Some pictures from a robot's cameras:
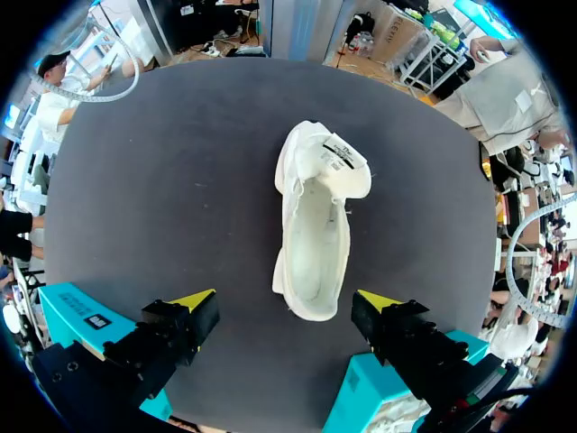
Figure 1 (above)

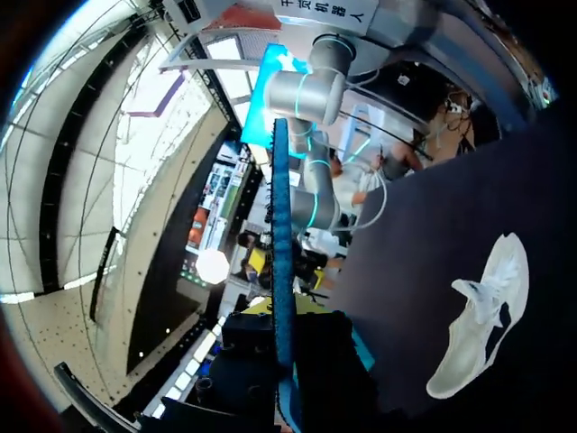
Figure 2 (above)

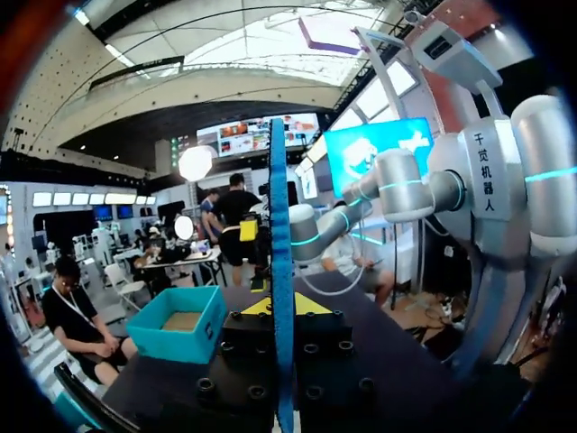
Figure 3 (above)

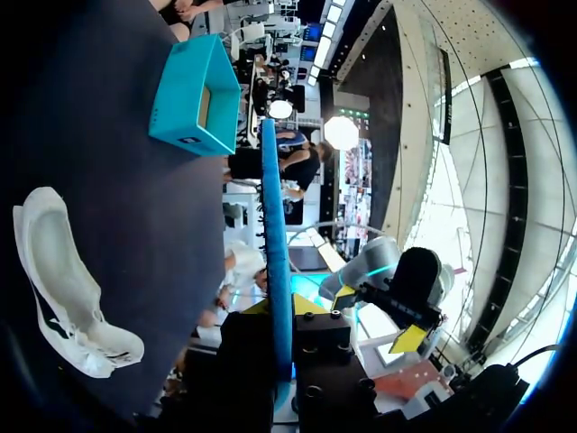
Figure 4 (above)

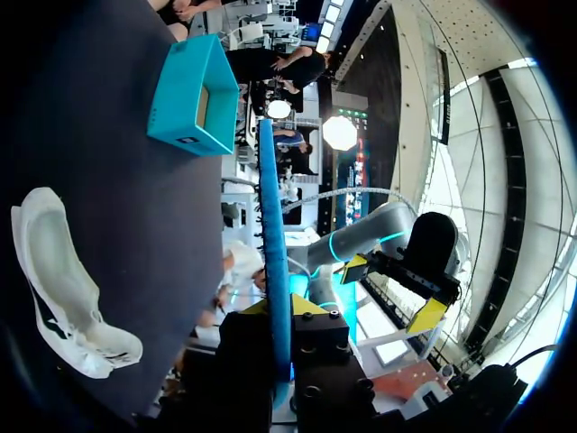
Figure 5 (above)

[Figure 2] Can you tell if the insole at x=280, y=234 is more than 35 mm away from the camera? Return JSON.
{"value": true}
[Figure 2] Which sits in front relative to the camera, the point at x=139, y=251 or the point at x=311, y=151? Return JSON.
{"value": "point at x=311, y=151"}
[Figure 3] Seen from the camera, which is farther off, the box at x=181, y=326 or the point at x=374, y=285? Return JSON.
{"value": "point at x=374, y=285"}
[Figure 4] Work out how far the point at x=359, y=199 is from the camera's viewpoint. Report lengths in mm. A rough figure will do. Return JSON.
{"value_mm": 6543}
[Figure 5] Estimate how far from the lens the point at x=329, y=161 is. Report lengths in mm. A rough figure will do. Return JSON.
{"value_mm": 6766}
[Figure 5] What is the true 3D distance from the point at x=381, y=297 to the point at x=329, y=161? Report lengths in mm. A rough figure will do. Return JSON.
{"value_mm": 5125}
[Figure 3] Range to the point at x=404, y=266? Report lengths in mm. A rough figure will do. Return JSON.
{"value_mm": 1785}
